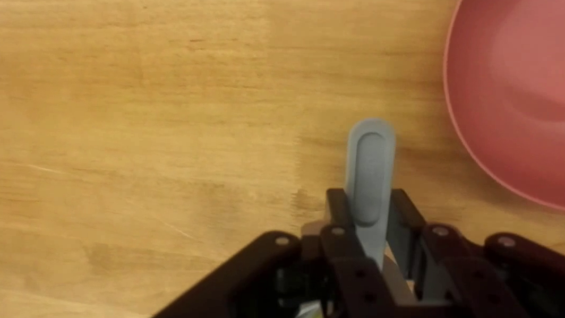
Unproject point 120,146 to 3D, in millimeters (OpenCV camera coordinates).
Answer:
(-142, -11, 348)

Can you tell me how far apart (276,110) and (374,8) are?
10.1 cm

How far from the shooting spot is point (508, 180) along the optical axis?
223 mm

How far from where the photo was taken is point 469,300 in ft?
0.283

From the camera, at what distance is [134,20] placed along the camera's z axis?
313 millimetres

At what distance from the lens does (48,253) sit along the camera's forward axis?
40.4cm

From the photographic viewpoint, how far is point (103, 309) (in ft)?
1.338

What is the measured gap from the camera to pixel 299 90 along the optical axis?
296mm

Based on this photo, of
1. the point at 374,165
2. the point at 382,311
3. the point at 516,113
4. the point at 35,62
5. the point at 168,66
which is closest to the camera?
the point at 382,311

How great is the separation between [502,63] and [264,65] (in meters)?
0.164

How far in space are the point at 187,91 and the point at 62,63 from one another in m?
0.114

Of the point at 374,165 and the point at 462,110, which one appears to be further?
the point at 462,110

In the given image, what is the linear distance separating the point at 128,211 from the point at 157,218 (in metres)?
0.030

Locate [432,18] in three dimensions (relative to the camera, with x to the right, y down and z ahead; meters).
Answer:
(0.101, -0.095, 0.262)

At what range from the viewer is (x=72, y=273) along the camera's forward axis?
1.325 ft

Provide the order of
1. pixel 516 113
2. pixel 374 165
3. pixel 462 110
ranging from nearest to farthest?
pixel 374 165
pixel 462 110
pixel 516 113

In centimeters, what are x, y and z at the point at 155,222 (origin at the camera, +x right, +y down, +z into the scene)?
(-11.7, 5.8, 36.1)

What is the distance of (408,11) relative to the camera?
26.4 centimetres

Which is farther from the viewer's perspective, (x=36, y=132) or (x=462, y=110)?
(x=36, y=132)

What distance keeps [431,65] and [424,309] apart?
0.708 feet

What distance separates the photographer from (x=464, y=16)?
0.230 m

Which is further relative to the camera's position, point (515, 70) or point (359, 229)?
point (515, 70)

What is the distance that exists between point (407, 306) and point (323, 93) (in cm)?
21.8
